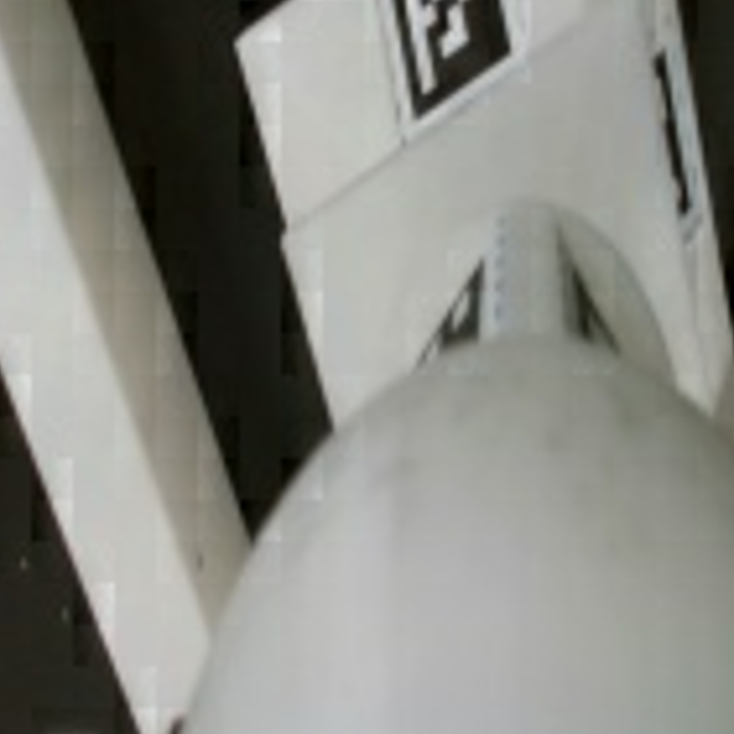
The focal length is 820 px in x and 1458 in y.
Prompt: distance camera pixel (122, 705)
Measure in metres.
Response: 0.217 m

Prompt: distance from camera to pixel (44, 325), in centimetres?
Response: 16.4 cm

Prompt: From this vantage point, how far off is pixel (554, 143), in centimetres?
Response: 11.4 cm

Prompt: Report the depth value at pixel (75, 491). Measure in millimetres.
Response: 170 mm

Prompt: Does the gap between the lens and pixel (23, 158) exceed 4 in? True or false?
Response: true

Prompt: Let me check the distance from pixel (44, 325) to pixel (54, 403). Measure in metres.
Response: 0.009 m

